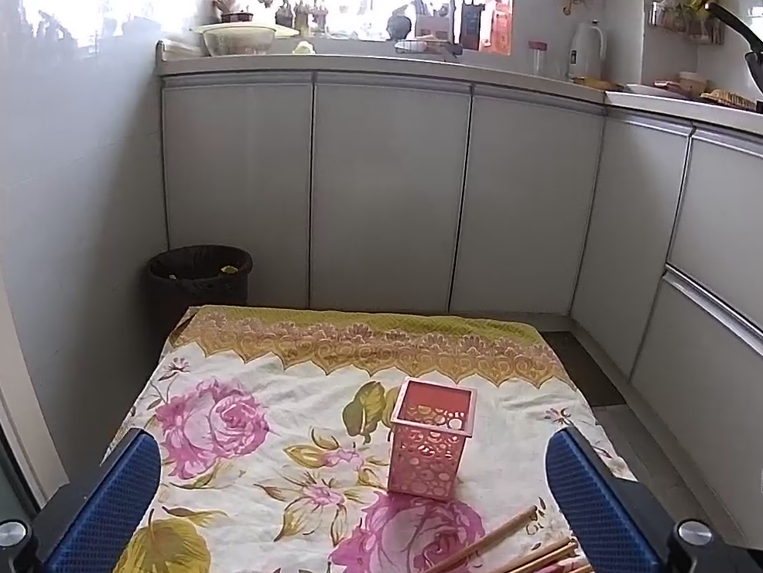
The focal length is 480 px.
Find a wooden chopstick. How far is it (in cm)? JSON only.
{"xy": [512, 524], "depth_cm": 42.7}
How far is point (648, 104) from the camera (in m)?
0.916
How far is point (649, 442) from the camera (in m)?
0.976
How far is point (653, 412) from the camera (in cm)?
96.8
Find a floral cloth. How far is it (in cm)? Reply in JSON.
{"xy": [272, 527], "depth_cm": 42.2}
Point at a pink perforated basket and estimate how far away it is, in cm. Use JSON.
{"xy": [426, 461], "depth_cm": 44.7}
